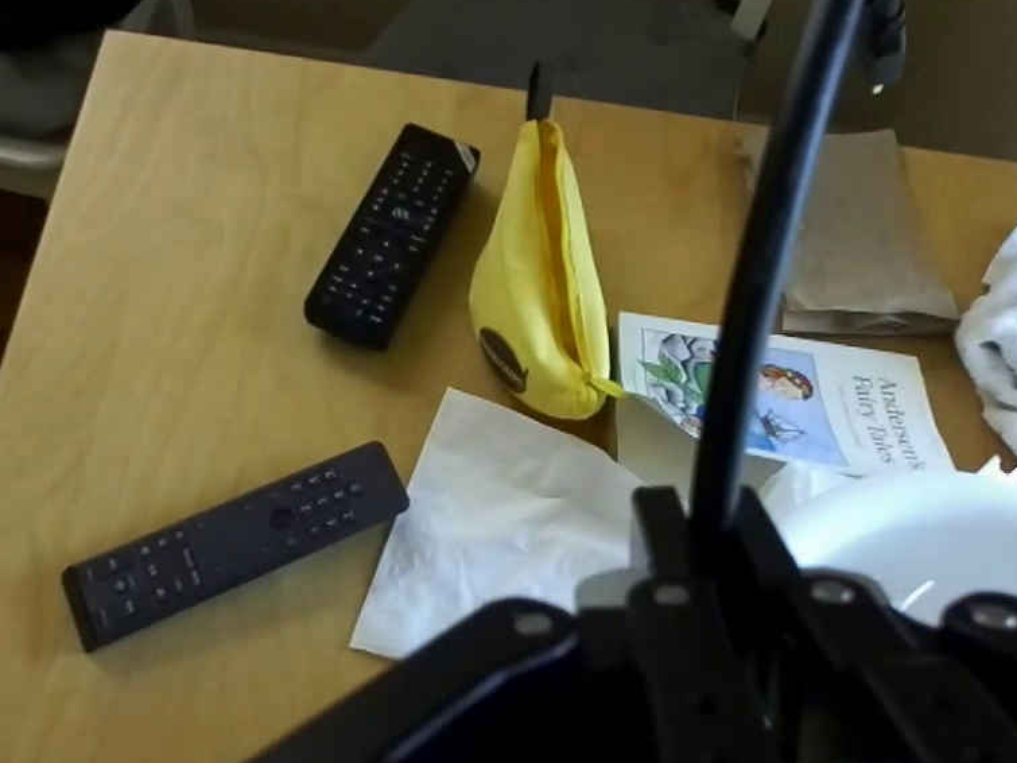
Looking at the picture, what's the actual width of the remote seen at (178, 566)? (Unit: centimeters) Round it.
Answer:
4 cm, roughly.
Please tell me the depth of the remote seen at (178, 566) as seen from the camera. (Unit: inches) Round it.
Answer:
Looks like 20 in.
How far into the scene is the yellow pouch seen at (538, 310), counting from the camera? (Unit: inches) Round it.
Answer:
22 in from the camera.
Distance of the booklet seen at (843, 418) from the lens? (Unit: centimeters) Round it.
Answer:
About 59 cm.
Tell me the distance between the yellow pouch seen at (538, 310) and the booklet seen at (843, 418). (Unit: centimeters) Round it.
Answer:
Just about 20 cm.
